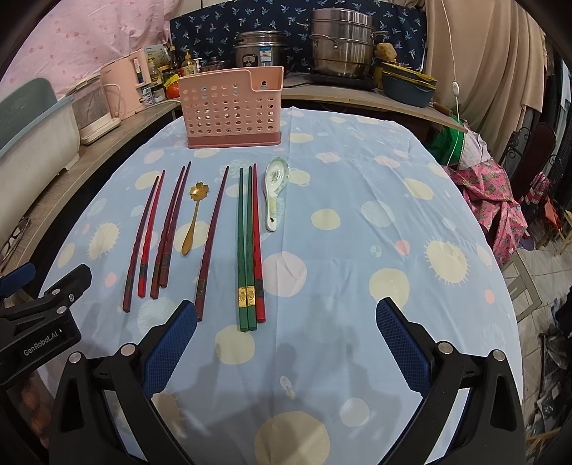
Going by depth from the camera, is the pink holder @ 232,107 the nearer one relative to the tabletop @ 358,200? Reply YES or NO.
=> NO
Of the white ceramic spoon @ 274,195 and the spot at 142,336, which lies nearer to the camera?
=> spot at 142,336
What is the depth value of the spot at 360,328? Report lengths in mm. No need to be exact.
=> 171
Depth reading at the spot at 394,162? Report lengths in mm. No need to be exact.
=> 352
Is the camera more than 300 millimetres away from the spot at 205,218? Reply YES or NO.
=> NO
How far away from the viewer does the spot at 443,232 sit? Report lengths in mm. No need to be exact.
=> 243
